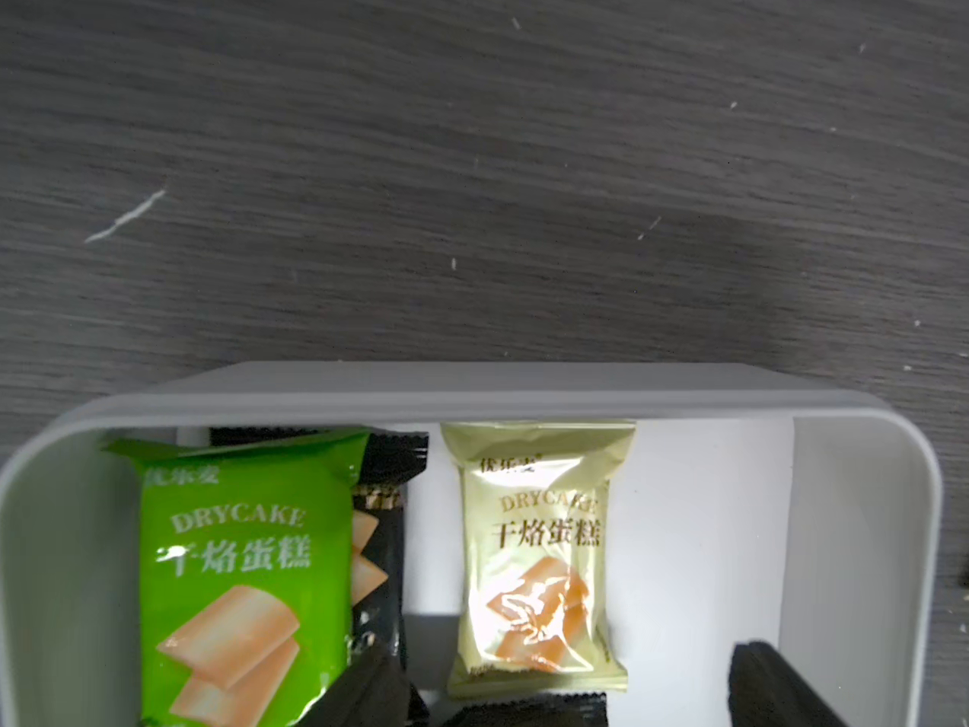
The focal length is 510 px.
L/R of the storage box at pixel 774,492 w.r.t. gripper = right
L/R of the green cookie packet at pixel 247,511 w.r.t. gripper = left
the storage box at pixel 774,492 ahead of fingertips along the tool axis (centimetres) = 7.4
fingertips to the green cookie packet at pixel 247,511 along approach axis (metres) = 0.022
